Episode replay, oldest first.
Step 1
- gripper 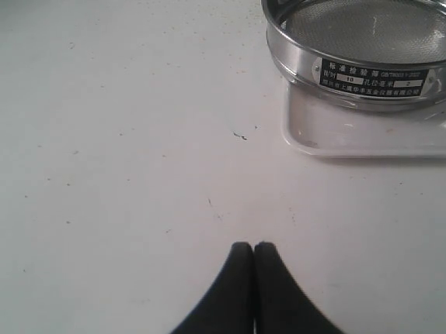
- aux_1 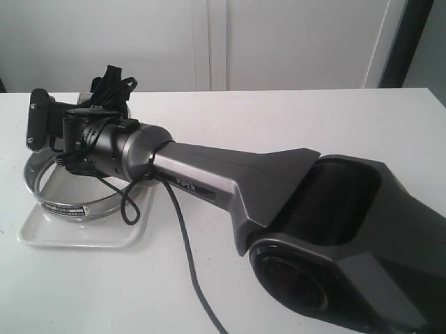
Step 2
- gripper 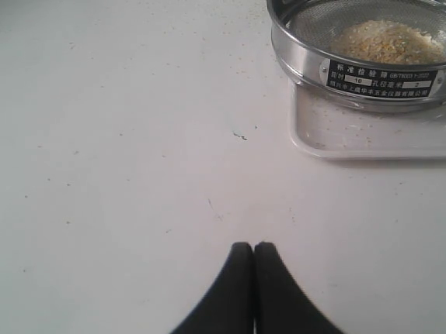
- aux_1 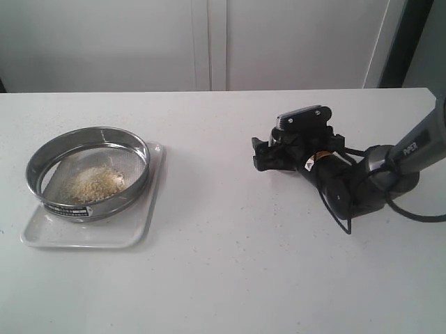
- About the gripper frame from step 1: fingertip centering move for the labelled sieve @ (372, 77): right 7.2 centimeters, then up 4.3 centimeters
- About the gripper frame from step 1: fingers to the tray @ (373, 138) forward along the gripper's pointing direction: 18.8 centimeters
